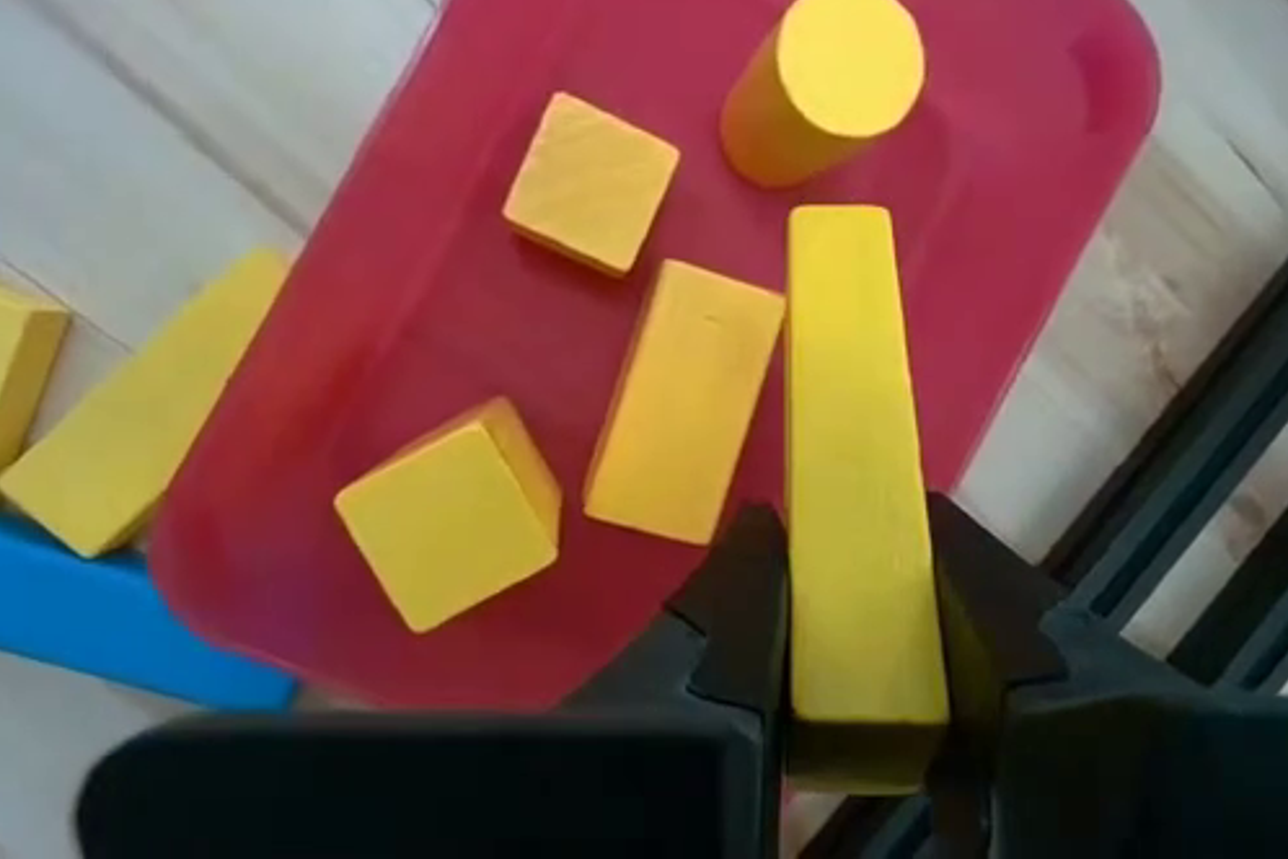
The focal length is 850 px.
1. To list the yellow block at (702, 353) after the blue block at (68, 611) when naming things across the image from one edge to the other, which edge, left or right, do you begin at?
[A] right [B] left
B
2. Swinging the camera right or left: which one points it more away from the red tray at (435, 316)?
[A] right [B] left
A
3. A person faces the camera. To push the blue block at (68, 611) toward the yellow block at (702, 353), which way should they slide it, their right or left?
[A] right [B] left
B
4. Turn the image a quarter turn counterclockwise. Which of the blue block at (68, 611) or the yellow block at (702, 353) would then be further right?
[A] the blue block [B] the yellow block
A
